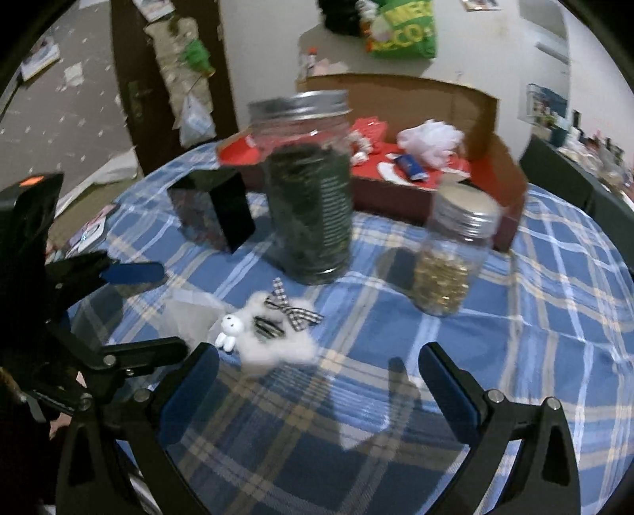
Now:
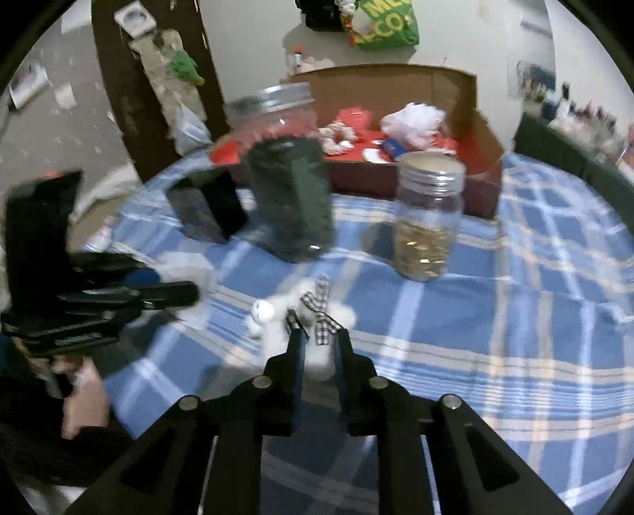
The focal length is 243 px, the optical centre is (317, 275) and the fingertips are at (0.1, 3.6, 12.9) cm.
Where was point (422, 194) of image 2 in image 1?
[452, 230]
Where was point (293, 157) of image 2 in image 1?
[319, 172]
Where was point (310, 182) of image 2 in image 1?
[334, 202]
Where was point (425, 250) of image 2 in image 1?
[446, 286]
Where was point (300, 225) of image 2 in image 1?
[318, 246]
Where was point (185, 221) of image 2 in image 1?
[186, 222]
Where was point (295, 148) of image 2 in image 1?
[322, 163]
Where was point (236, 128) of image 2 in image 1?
[258, 132]
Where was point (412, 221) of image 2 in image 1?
[435, 253]
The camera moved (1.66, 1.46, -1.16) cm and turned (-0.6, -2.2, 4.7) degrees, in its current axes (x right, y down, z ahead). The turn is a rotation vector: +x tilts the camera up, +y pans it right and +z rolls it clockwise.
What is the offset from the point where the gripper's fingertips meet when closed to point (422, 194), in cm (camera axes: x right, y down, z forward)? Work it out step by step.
Match in image 1: (452, 230)
Lens distortion: too large to triangulate
Estimated depth ≈ 11.9 cm
Right of the camera ≈ 5.7 cm
Down from the camera ≈ -4.4 cm
Offset = (right, down, depth) - fingertips = (5.7, -4.4, 11.9) - (0.1, 3.6, 12.9) = (5.6, -8.0, -1.0) cm
Would the fingertips close on that exact spot? no
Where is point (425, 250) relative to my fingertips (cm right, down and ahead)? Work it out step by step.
Match in image 1: (446, 286)
Lens distortion: too large to triangulate
Estimated depth ≈ 14.2 cm
Right of the camera ≈ 6.8 cm
Down from the camera ≈ -1.5 cm
Offset = (right, down, depth) - fingertips = (6.8, -1.5, 14.2) - (0.1, 3.6, 12.9) = (6.7, -5.1, 1.3) cm
Would the fingertips close on that exact spot? no
